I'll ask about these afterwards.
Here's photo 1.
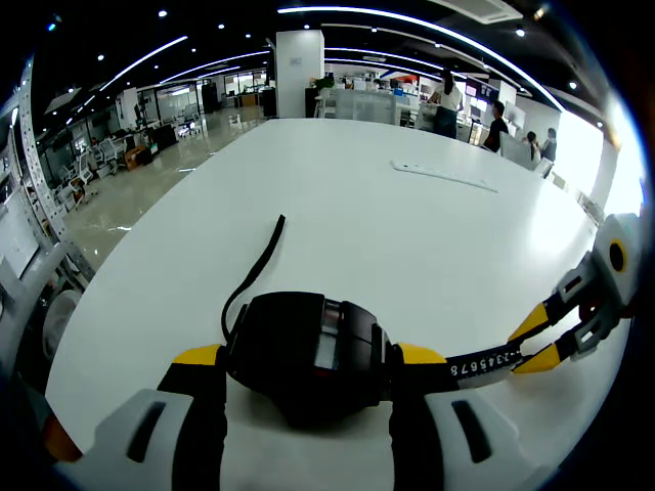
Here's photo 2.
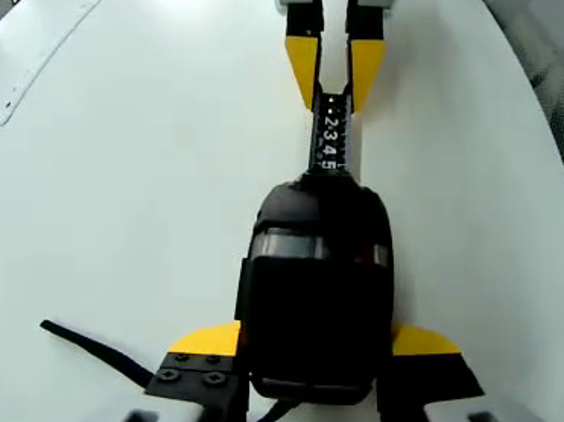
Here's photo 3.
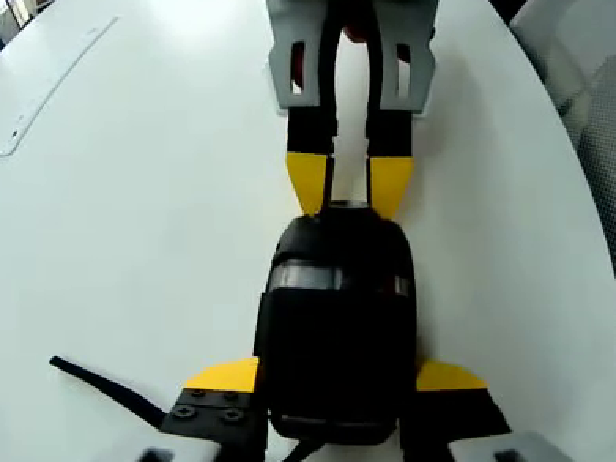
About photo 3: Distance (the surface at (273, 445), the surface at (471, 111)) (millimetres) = 263
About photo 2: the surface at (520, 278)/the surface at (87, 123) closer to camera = surface at (520, 278)
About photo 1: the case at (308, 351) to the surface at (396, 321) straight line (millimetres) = 121
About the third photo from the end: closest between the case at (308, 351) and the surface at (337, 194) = case at (308, 351)
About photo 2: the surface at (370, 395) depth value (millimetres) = 139
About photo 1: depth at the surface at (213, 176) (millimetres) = 384
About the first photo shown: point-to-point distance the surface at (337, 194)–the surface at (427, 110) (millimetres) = 3105
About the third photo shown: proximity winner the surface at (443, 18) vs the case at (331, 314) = case at (331, 314)
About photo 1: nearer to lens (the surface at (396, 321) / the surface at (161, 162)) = surface at (396, 321)
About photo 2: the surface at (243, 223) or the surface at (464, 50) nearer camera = surface at (243, 223)
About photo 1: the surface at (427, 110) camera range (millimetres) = 2308
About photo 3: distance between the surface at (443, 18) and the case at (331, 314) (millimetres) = 374
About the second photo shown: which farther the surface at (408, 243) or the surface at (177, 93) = surface at (177, 93)
